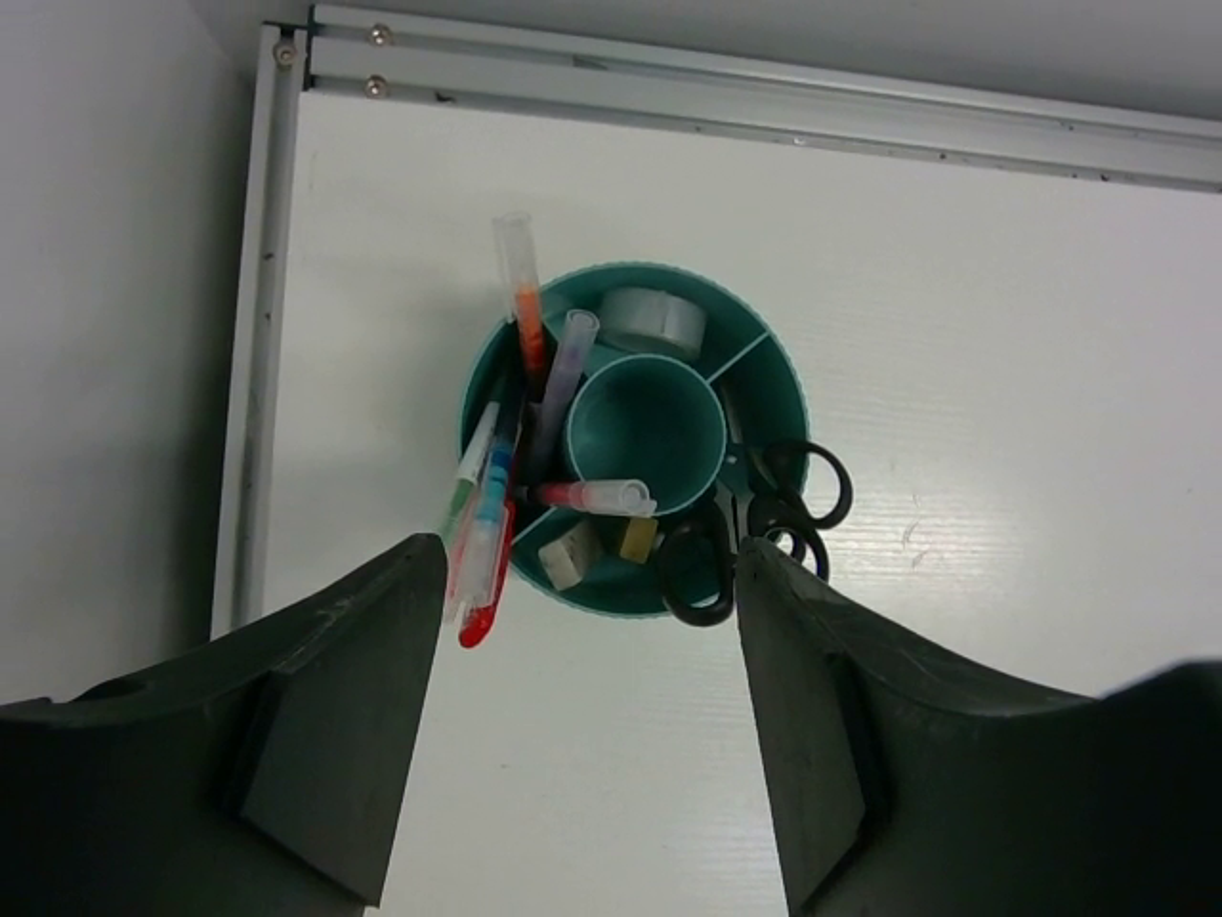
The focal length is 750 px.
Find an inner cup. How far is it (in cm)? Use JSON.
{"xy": [676, 449], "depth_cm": 32.4}
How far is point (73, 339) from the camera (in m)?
0.345
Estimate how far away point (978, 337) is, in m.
0.429
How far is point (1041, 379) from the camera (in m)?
0.433
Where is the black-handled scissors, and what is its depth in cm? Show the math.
Pixel: (753, 501)
Opposite edges: (697, 504), (828, 557)
Size in pixels = sqrt((828 - 697)^2 + (557 - 504)^2) = 141 px
Actual size ≈ 5.5 cm
Depth = focal length * actual size / size in pixels = 750 * 5.5 / 141 = 29.3 cm
